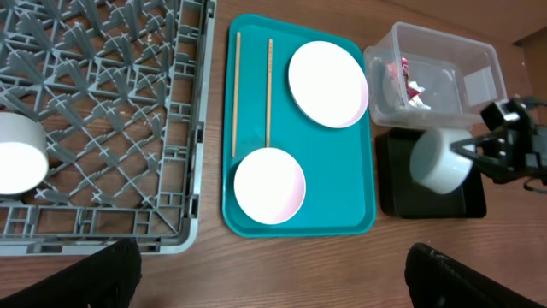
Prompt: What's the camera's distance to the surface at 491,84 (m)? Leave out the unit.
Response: 0.648

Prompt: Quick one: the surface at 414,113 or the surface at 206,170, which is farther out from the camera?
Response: surface at 414,113

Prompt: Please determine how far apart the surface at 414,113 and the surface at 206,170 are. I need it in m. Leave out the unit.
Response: 0.409

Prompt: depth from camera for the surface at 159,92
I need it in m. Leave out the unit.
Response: 0.412

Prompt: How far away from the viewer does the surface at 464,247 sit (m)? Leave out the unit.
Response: 0.631

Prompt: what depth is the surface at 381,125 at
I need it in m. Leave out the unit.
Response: 0.614

